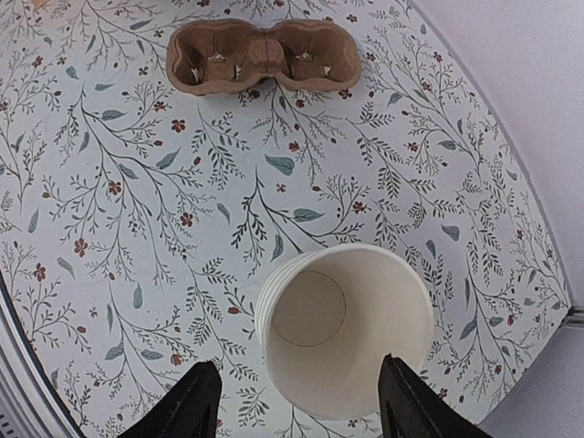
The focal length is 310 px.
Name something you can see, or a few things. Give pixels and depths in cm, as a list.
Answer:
- brown cardboard cup carrier (263, 57): 29.7 cm

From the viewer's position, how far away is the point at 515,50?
0.333m

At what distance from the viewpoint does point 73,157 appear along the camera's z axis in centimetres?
28.6

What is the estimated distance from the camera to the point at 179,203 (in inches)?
11.87

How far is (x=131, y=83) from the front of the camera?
0.311 meters

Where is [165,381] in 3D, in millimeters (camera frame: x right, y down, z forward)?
(-130, 168, 268)

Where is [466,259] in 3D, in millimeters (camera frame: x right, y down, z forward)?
(222, 55, 354)

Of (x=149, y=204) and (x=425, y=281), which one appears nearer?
(x=149, y=204)

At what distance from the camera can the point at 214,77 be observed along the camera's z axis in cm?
32.9

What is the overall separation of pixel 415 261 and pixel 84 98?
441 mm

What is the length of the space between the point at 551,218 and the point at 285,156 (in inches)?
17.99

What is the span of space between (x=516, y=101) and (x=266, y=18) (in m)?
0.395

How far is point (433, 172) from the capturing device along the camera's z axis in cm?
36.4

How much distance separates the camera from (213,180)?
12.29 inches

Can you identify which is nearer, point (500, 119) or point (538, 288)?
point (538, 288)

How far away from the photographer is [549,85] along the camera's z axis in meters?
0.312

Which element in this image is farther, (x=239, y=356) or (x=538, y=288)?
(x=538, y=288)

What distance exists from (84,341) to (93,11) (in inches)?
17.23
